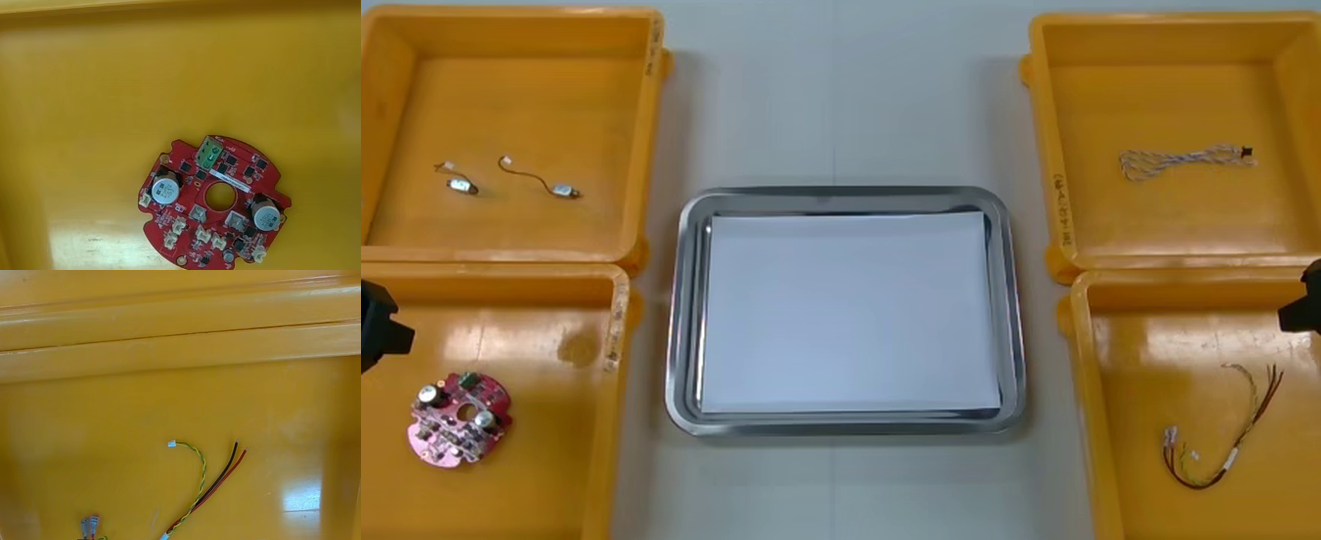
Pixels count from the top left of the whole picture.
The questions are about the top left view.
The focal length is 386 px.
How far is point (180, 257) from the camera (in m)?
0.243
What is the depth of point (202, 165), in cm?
23.1
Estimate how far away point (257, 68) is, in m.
0.221
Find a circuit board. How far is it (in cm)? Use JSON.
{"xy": [214, 204], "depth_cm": 24.3}
